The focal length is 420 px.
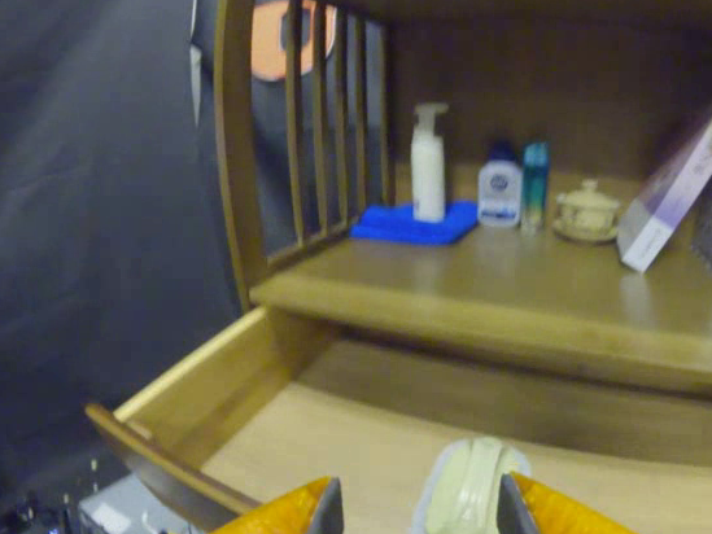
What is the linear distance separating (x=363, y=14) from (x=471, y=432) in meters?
0.61

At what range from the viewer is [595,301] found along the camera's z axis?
1.043 ft

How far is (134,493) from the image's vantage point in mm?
904

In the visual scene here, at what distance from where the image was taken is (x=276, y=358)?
1.341 ft

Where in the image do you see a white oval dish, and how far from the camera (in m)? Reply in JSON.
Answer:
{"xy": [466, 502], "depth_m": 0.215}

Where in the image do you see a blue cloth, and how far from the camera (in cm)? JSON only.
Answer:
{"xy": [413, 231], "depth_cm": 51.2}

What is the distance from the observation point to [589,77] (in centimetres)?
44.9

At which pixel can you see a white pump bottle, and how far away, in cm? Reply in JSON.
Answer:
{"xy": [427, 162], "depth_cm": 53.9}

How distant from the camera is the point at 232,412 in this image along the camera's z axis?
352 mm

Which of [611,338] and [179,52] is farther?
[179,52]

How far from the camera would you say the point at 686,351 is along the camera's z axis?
0.725 ft

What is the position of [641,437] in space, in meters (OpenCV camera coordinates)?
(0.251, 0.171, 0.278)

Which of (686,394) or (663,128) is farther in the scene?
(663,128)

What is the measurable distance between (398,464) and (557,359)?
162 millimetres

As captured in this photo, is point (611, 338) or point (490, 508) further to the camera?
point (611, 338)

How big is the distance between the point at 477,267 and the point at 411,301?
107mm

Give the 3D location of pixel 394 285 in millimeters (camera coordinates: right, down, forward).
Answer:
(36, 20, 386)

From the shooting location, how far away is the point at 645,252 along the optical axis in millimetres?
360

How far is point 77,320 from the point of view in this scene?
0.97 metres

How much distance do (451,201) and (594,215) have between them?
231mm

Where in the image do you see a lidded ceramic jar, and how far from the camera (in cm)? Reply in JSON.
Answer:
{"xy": [586, 213], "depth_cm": 44.8}
